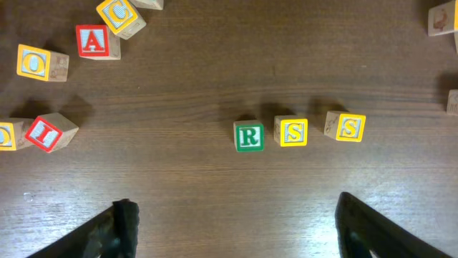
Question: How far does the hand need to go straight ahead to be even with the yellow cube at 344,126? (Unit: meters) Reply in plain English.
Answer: In the gripper's forward direction, the gap from the tips to the yellow cube at 344,126 measures 0.163 meters.

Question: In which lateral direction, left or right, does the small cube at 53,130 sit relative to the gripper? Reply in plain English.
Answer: To grasp the small cube at 53,130, the jaws have to slide left.

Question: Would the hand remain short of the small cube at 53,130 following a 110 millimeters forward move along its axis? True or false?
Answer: True

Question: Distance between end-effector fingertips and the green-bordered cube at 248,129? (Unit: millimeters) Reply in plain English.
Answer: The green-bordered cube at 248,129 lies roughly 163 millimeters from the fingertips.

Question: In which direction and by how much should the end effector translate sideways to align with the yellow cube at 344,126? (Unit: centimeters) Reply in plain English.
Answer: The off-center distance of the yellow cube at 344,126 from the gripper centerline is 12.9 centimeters to the right.

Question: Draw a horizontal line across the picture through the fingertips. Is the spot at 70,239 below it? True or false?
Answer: True.

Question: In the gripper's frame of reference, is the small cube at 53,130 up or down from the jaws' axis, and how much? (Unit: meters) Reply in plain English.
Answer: For the arm to point straight at the small cube at 53,130, its up/down shift in the tool frame is 0.035 meters down.

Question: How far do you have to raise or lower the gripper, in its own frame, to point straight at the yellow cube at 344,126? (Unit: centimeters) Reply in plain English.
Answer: In the gripper's frame, the vertical correction needed to align with the yellow cube at 344,126 is 3.9 centimeters down.

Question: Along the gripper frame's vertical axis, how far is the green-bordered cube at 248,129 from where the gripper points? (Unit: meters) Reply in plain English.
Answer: The up/down move of the end effector in its own frame that lines it up with the green-bordered cube at 248,129 is 0.039 meters down.

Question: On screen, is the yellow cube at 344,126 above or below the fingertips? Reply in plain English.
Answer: The yellow cube at 344,126 appears above the fingertips in the photo.

